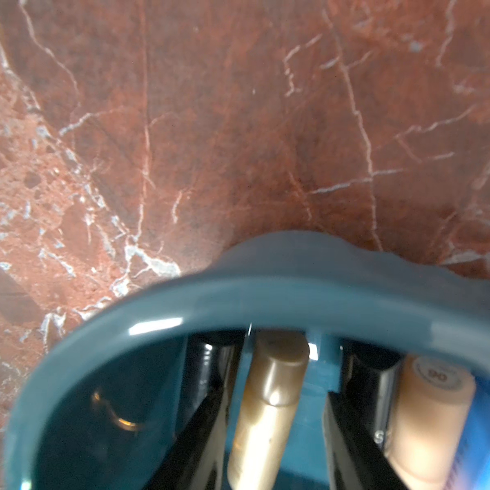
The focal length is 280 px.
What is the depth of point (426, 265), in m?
0.095
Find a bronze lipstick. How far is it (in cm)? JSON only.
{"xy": [272, 390], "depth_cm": 9.3}
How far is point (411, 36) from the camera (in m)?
0.077
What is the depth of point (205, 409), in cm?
8.2
